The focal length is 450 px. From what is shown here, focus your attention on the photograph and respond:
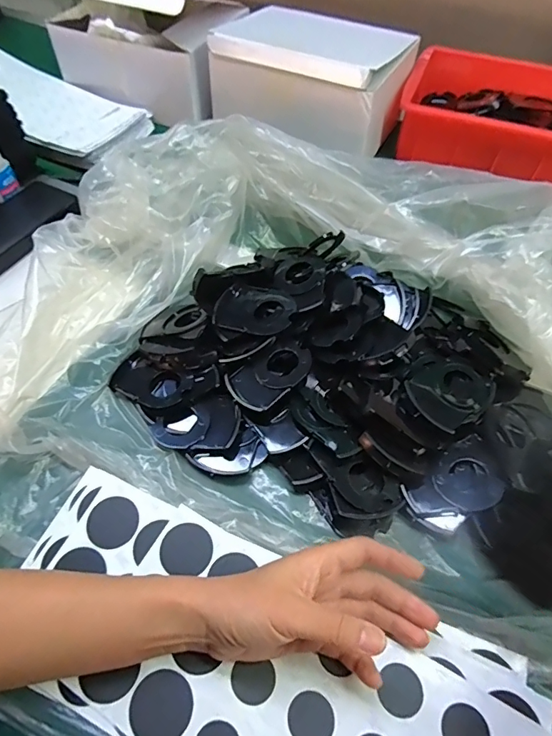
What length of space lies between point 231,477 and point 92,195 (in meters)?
0.320

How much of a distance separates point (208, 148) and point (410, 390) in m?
0.328

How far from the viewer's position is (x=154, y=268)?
1.583 feet

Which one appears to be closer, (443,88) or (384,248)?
(384,248)

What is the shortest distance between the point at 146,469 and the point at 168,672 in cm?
15.0

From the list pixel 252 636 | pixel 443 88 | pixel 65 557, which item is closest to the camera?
pixel 252 636

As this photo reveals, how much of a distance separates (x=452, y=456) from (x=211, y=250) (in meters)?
0.310

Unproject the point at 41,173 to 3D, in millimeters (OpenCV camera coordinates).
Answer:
(-329, -272, 622)

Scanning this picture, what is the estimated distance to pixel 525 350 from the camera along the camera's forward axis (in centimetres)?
42.7

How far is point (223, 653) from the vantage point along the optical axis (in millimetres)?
280

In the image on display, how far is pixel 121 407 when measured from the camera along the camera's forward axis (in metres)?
0.413

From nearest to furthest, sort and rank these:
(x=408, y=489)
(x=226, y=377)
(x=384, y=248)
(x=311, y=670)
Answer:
(x=311, y=670), (x=408, y=489), (x=226, y=377), (x=384, y=248)

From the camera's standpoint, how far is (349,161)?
20.39 inches

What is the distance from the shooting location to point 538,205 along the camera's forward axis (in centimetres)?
45.3

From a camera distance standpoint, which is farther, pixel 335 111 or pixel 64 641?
pixel 335 111

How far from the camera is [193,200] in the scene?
47.6 cm

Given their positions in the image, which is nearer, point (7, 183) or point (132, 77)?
point (7, 183)

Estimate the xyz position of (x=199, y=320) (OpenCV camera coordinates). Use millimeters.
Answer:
(-75, -47, 438)

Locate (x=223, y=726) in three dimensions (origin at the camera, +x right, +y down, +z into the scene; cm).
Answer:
(-3.3, 22.9, 28.1)

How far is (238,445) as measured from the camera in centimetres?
39.4

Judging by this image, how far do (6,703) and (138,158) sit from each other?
50.2 cm

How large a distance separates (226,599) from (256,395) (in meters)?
0.182

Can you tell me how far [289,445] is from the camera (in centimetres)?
38.5
